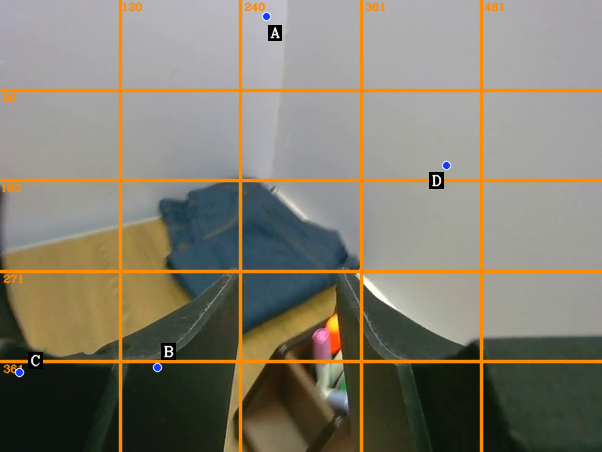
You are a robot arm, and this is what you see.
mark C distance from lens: 0.039 m
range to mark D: 0.433 m
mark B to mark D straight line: 0.428 m
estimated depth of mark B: 0.065 m
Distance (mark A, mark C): 0.662 m
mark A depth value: 0.595 m
